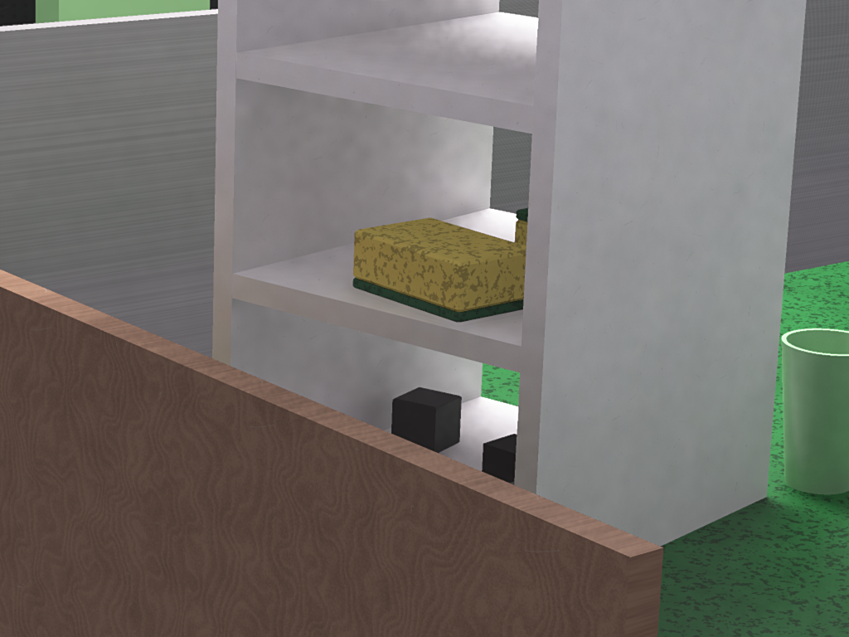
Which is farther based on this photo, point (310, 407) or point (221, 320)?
point (221, 320)

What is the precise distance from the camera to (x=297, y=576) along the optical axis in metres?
1.251

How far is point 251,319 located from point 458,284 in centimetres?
17.8

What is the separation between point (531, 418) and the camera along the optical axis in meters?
1.426

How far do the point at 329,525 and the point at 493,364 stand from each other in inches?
9.54

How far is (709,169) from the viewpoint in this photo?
1.515m

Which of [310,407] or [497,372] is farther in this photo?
[497,372]

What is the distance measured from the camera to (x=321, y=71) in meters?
1.477

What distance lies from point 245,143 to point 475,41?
169 millimetres

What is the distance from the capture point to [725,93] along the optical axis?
151.2 centimetres

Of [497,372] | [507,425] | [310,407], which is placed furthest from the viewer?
[497,372]

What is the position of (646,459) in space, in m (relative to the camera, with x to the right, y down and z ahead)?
(0.137, 0.086, 1.524)

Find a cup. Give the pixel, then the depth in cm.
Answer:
(816,410), 164.5 cm

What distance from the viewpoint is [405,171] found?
1673mm

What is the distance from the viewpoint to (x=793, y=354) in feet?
5.395

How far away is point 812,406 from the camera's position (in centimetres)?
164.6

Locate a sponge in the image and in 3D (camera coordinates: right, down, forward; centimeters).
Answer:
[440, 269], at (1.0, -2.9, 146.7)

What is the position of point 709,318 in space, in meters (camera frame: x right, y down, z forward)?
(0.178, 0.000, 1.550)

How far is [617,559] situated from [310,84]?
1.671 ft
